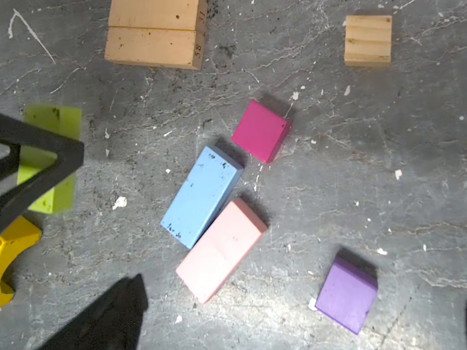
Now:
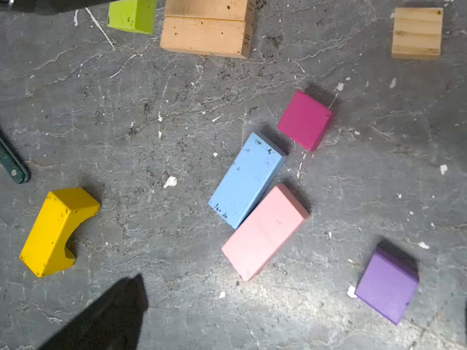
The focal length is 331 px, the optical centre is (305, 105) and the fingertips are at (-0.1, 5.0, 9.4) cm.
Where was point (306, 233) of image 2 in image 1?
[265, 247]
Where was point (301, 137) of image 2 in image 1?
[257, 149]
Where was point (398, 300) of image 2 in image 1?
[358, 309]
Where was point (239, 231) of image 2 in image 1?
[194, 250]
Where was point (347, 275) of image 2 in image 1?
[308, 287]
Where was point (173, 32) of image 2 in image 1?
[118, 44]
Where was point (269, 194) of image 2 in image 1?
[225, 210]
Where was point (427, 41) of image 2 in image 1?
[378, 48]
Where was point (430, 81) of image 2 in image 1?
[383, 87]
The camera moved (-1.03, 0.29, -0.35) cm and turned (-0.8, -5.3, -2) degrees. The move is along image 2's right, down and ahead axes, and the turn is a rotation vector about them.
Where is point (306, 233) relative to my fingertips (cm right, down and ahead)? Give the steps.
Match in image 1: (265, 247)
Lens distortion: small
Without the rotation = (265, 247) rotated by (0.8, 5.3, 2) degrees = (291, 240)
Parallax in x = 291 - 306 = -15 px
Pixels from centre = 291 - 305 = -14 px
Depth = (focal length * move right - pixels from centre * move ahead) / parallax = (331 * (-1.03) - (-14) * (-0.35)) / (-15) = (-340.93 - 4.9) / (-15) = -345.83 / (-15) = 23.1 cm
Right of the camera ~ 0.1 cm
Down from the camera ~ 8.4 cm
From the fingertips = (right, down, depth) - fingertips = (0.1, 8.4, 23.1) - (-0.1, 5.0, 9.4) = (0.2, 3.4, 13.7) cm
Would closing now pinch that exact spot? no
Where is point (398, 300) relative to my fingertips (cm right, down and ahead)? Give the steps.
Match in image 1: (358, 309)
Lens distortion: small
Without the rotation = (358, 309) rotated by (0.8, 5.3, 2) degrees = (382, 309)
Parallax in x = 382 - 398 = -16 px
Pixels from centre = 382 - 305 = 77 px
Depth = (focal length * move right - pixels from centre * move ahead) / parallax = (331 * (-1.03) - 77 * (-0.35)) / (-16) = (-340.93 - (-26.95)) / (-16) = -313.98 / (-16) = 19.6 cm
Right of the camera ~ 5.5 cm
Down from the camera ~ 10.9 cm
From the fingertips = (right, down, depth) - fingertips = (5.5, 10.9, 19.6) - (-0.1, 5.0, 9.4) = (5.6, 5.9, 10.2) cm
Would closing now pinch that exact spot? no
